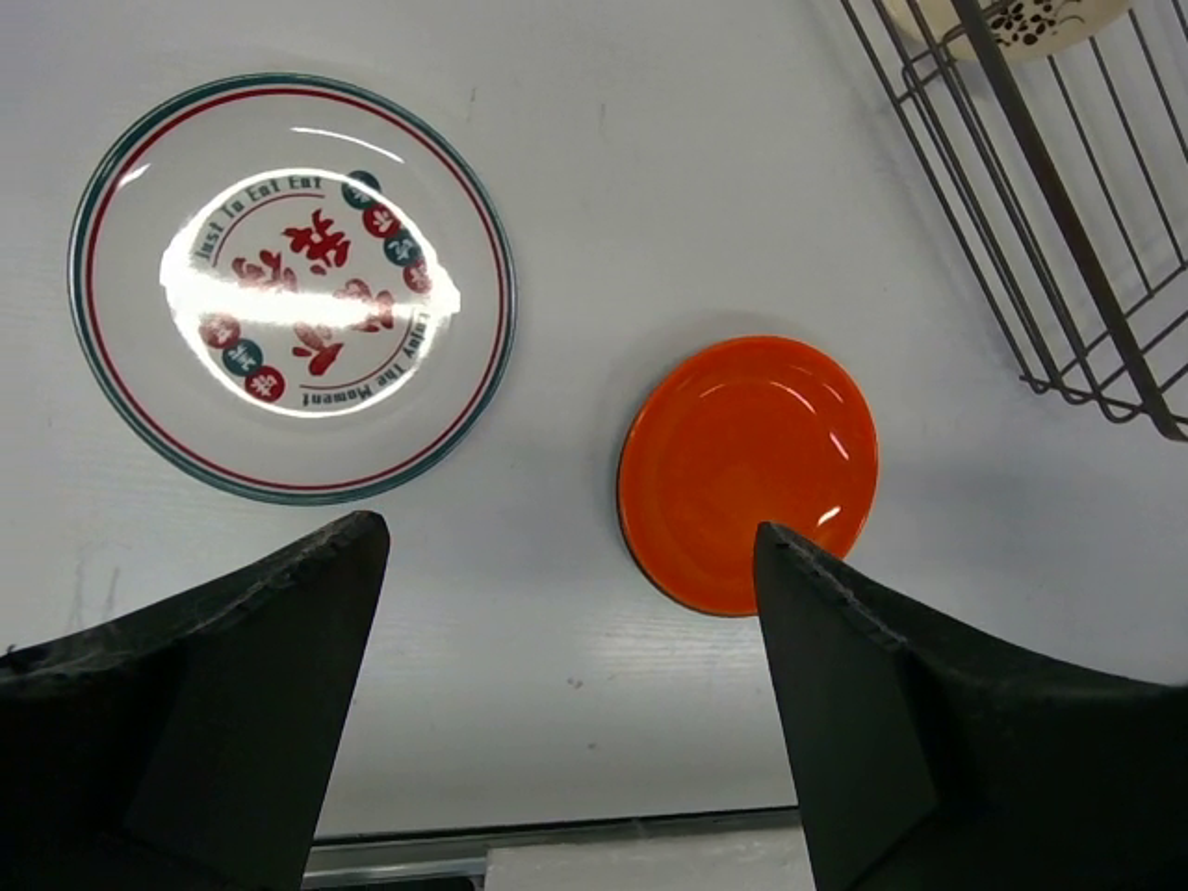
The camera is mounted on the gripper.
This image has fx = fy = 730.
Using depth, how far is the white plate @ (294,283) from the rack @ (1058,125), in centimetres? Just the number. 44.0
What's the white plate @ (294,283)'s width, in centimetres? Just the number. 18.0
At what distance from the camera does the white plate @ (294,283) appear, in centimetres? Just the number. 31.8
